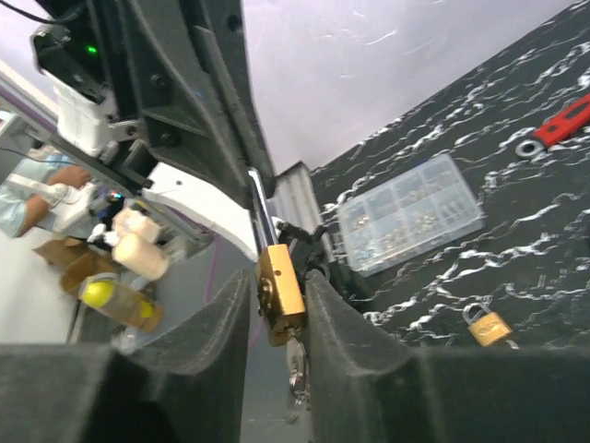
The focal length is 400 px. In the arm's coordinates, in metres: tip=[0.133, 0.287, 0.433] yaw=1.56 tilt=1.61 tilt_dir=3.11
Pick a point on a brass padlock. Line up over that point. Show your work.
Brass padlock: at (489, 329)
Spot straight below the gripper: (277, 276)
Offset right in the image ≈ 0.038 m
Offset up in the image ≈ 0.143 m (measured in the arm's xy plane; from this camera angle, the point appears below the landing spot)
Image right, in the arm's axes = (cos(yaw), sin(yaw)) = (cos(1.56), sin(1.56)) = (0.011, 1.000)
Image up, in the arm's axes = (-sin(yaw), cos(yaw)) = (-1.000, 0.011)
Move = offset right × image right + offset up × image up = 0.038 × (0.011, 1.000) + 0.143 × (-1.000, 0.011) = (-0.143, 0.040) m
New position = tip + move = (0.133, 0.287) + (-0.143, 0.040) = (-0.010, 0.327) m
Distance to move = √((-0.143)² + 0.040²) = 0.148 m
Lined up before moving (within 0.02 m)? 0.148 ≥ 0.02, so no
